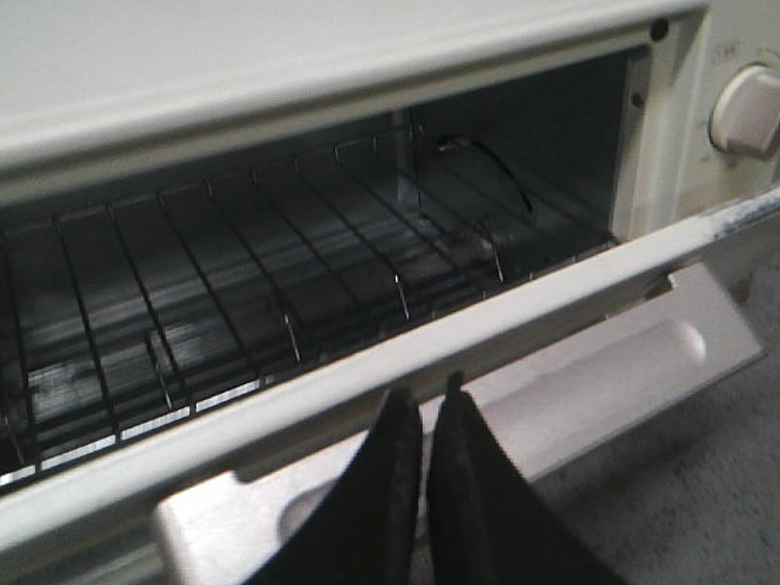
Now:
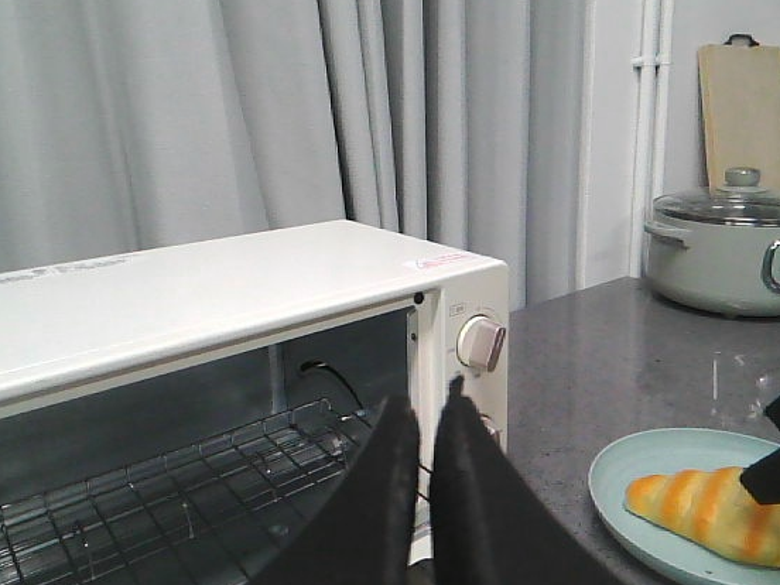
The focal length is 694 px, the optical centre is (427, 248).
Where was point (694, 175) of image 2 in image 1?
out of view
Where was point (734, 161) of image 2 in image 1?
out of view
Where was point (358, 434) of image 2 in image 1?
[516, 237]
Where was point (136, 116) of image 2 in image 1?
out of view
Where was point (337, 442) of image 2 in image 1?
[486, 244]
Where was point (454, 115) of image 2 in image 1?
out of view
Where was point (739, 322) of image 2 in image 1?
out of view
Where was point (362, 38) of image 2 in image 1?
out of view
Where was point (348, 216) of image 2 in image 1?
out of view
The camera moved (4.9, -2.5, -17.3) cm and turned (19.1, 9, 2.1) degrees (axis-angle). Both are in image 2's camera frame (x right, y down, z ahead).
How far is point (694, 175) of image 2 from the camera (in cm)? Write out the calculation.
Match in image 1: out of view, so can't triangulate
Estimated depth ≈ 122.9 cm
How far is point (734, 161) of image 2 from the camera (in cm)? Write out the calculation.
Match in image 1: out of view, so can't triangulate
Estimated depth ≈ 121.0 cm
